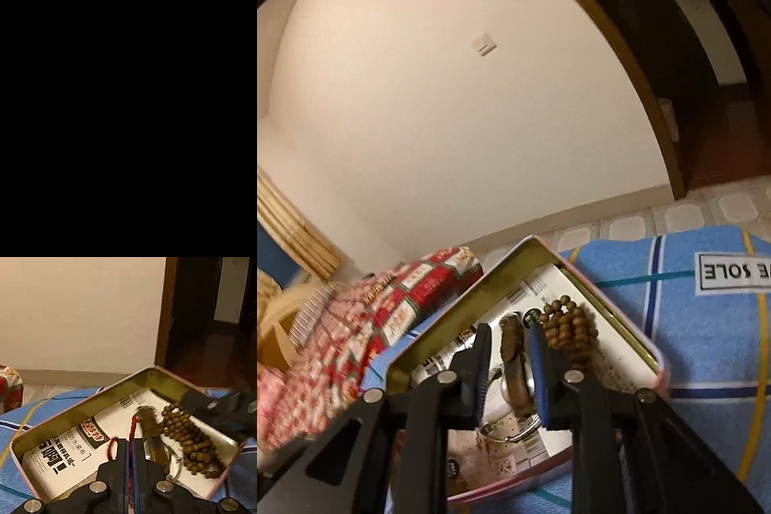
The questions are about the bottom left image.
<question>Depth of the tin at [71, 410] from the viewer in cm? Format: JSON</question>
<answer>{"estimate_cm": 20.2}</answer>
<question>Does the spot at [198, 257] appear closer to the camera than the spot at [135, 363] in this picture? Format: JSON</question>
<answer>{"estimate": false}</answer>
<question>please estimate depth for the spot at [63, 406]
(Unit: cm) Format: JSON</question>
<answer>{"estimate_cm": 26.2}</answer>
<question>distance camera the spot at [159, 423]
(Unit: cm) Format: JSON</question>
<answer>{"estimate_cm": 22.4}</answer>
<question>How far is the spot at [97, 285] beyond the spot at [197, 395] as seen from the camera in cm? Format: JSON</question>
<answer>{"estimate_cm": 85.6}</answer>
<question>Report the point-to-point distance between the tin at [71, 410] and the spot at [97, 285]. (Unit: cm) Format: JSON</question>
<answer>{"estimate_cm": 99.9}</answer>
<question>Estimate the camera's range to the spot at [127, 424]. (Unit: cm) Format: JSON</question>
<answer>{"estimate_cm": 23.9}</answer>
